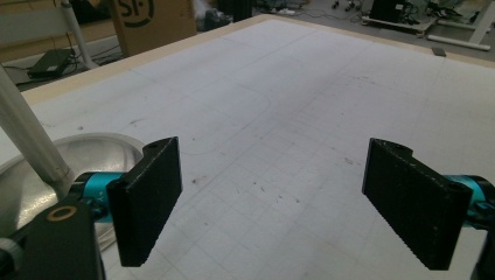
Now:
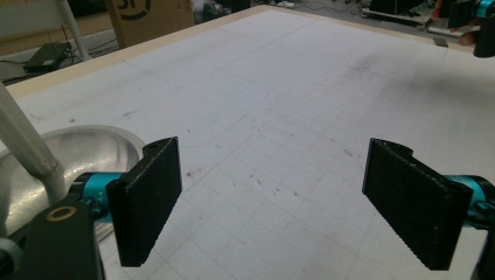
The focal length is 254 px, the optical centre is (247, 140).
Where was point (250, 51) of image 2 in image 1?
[252, 61]
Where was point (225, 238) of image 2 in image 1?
[230, 243]
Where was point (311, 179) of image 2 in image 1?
[312, 186]
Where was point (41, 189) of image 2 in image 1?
[53, 195]
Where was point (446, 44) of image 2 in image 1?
[444, 54]
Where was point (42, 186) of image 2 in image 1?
[54, 191]
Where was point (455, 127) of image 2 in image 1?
[453, 136]
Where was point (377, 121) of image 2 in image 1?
[377, 130]
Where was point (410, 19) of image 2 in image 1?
[410, 27]
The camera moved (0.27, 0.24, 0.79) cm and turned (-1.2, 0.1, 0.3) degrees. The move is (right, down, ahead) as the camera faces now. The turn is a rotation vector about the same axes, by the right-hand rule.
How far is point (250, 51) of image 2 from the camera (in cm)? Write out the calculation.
In image 1: (252, 61)
Lens distortion: small
With the camera's turn undone = (252, 61) rotated by (1.2, -0.1, -0.3) degrees = (251, 55)
Parallax in y = 55 - 51 = 4 px, too small to triangulate
Estimated depth: about 42.1 cm
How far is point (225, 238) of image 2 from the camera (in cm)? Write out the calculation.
In image 1: (230, 243)
Lens distortion: small
With the camera's turn undone = (230, 243) rotated by (1.2, -0.1, -0.3) degrees = (230, 237)
Parallax in x = 230 - 225 = 5 px, too small to triangulate
Estimated depth: about 17.1 cm
